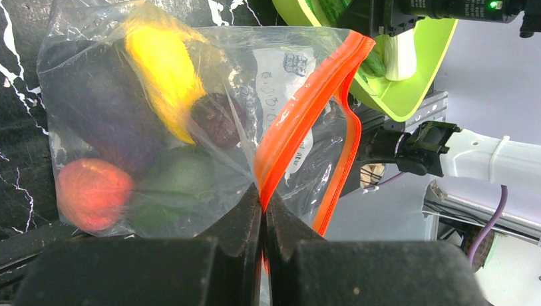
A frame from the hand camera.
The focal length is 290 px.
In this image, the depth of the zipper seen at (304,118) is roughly 122 millimetres.
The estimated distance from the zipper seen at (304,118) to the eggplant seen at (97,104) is 233 millimetres.
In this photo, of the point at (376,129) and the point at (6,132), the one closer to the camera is the point at (6,132).
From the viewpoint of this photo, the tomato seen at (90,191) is 269 millimetres away.
